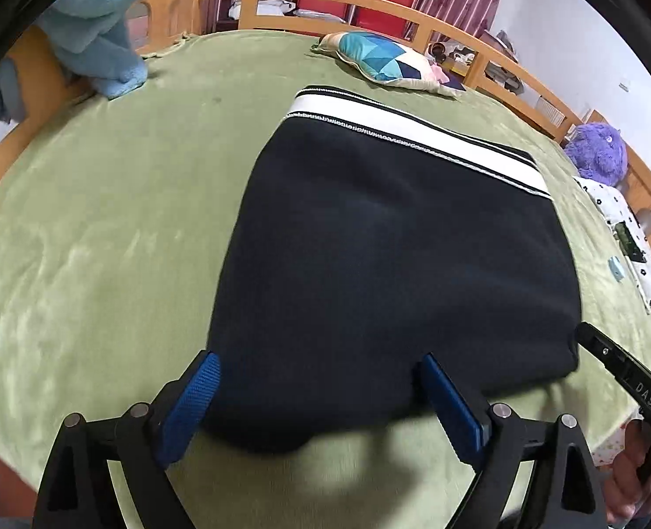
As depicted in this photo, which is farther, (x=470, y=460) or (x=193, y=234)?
(x=193, y=234)

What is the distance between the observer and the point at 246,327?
12.3 cm

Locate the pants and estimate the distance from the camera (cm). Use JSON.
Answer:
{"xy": [394, 261], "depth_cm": 15.4}

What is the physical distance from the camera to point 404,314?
137 mm

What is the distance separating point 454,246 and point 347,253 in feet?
0.25

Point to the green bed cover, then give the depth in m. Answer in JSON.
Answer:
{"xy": [105, 238], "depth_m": 0.162}

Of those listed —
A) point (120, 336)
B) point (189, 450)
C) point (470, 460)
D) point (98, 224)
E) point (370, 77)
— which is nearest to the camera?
point (470, 460)

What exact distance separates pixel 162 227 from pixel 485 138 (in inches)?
25.01

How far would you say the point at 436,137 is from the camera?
0.23 m

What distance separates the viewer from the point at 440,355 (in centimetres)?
12.7

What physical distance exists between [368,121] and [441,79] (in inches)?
22.44

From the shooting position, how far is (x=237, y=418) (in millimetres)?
106

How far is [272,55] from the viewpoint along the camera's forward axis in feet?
1.77

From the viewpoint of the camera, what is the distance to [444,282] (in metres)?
0.15

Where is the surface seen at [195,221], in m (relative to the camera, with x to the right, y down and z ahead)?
(-0.099, -0.034, 0.188)

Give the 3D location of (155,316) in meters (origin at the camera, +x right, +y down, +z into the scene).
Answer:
(-0.104, 0.030, 0.140)

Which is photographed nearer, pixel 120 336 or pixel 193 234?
pixel 120 336

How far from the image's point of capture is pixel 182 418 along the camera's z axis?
7.0 centimetres

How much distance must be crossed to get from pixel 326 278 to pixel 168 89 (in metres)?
0.48
